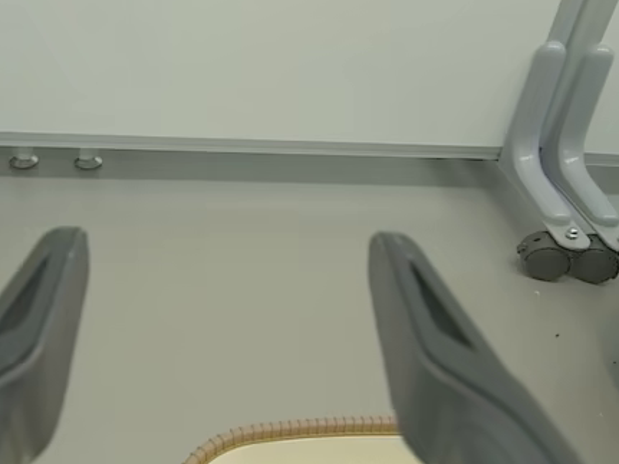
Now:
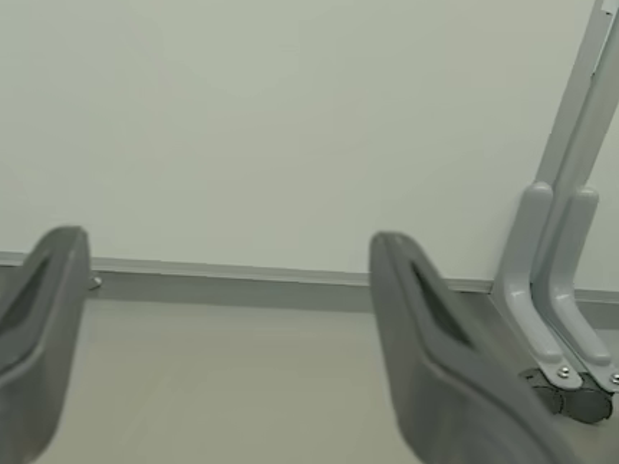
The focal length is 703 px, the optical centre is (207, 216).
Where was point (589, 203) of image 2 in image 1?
[603, 61]
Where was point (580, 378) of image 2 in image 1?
[589, 239]
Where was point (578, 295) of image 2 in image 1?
[587, 158]
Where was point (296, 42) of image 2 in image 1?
out of view
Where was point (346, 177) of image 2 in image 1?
[352, 40]
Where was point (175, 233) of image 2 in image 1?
[176, 106]
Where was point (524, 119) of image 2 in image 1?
out of view
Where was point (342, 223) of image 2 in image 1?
[347, 90]
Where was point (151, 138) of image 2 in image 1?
[146, 4]
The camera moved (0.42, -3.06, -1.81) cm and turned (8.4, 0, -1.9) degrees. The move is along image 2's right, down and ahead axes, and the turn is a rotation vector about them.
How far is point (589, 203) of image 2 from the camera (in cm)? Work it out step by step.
In image 1: (603, 61)
Lens distortion: small
With the camera's turn undone = (603, 61) rotated by (-8.4, 0, 1.9) degrees = (598, 179)
Disparity in y = 179 - 203 = -24 px
Pixels from centre = 179 - 216 = -37 px
Depth = (focal length × move down - pixels from centre × move ahead) / disparity = (703 × (-3.06) - (-37) × (-1.81)) / (-24) = (-2151.18 - 66.97) / (-24) = -2218.15 / (-24) = 92.4 cm
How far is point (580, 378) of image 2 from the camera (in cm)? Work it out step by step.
In image 1: (589, 239)
Lens distortion: small
With the camera's turn undone = (589, 239) rotated by (-8.4, 0, 1.9) degrees = (593, 356)
Disparity in y = 356 - 378 = -22 px
Pixels from centre = 356 - 216 = 140 px
Depth = (focal length × move down - pixels from centre × move ahead) / disparity = (703 × (-3.06) - 140 × (-1.81)) / (-22) = (-2151.18 - (-253.4)) / (-22) = -1897.78 / (-22) = 86.3 cm
